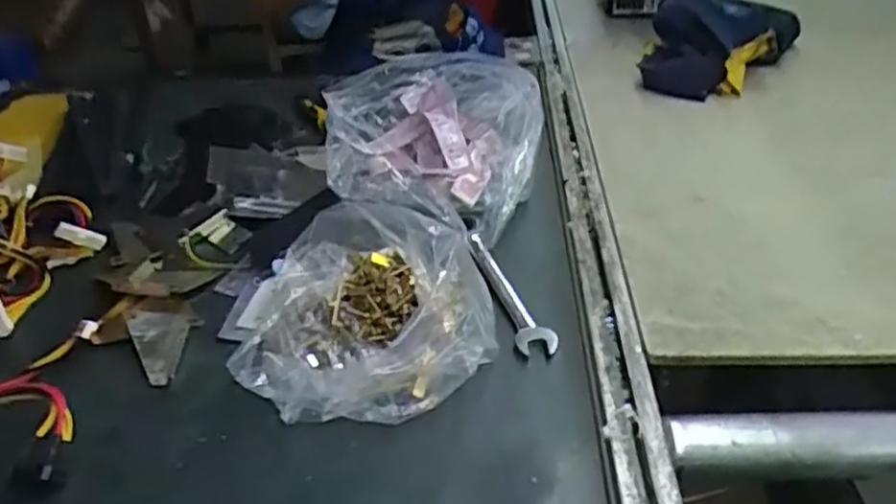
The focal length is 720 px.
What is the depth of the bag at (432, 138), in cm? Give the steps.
Opposite edges: (325, 144), (539, 144)
Physical size ~ 21.8 cm
Size in pixels = 539 - 325 = 214 px
Distance from the camera = focal length * physical size / size in pixels = 720 * 21.8 / 214 = 73.3 cm
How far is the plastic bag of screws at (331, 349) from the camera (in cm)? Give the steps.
Opposite edges: (234, 351), (498, 349)
Physical size ~ 20.7 cm
Size in pixels = sqrt((498 - 234)**2 + (351 - 349)**2) = 264 px
Distance from the camera = focal length * physical size / size in pixels = 720 * 20.7 / 264 = 56.5 cm
